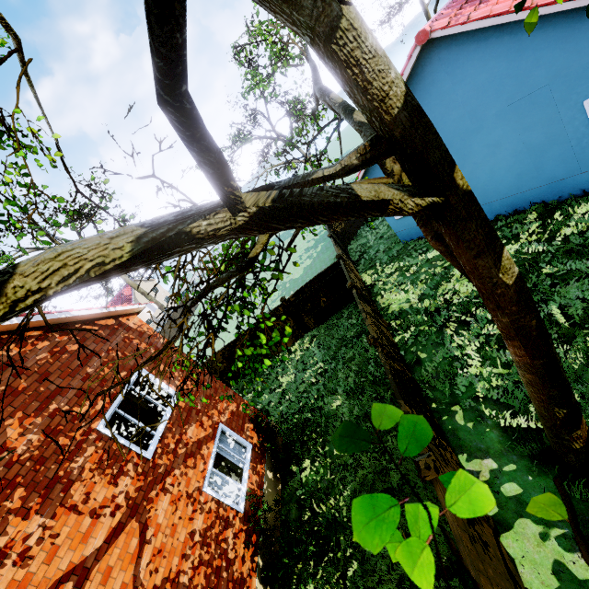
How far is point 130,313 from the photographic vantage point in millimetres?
8945

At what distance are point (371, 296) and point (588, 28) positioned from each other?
9848 millimetres

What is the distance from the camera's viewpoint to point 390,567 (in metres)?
6.01

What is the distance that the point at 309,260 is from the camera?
930 inches

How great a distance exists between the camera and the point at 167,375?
866 centimetres

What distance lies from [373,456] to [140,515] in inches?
221

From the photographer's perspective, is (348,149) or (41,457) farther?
(348,149)

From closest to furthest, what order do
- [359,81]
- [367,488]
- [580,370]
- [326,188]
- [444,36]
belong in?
[326,188] < [359,81] < [580,370] < [367,488] < [444,36]

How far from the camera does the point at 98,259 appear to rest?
4.53 ft

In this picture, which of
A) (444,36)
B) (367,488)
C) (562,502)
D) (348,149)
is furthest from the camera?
(348,149)

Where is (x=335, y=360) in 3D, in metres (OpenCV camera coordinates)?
(1.65, 2.65, 11.86)

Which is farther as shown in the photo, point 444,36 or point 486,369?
point 444,36

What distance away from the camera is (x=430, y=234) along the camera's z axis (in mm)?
3516

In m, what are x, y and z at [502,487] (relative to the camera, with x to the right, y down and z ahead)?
(4.08, 3.79, 5.79)

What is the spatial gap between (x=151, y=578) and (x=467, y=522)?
5.72 metres

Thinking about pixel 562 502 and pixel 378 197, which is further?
pixel 378 197

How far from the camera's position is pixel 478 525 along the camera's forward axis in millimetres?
4801

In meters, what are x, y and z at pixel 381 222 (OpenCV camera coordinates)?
(5.65, -4.70, 19.14)

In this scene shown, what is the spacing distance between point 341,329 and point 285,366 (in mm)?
3435

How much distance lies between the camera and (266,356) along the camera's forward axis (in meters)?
15.8

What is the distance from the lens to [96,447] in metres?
6.09

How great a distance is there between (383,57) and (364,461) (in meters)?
8.62

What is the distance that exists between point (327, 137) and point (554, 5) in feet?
19.1
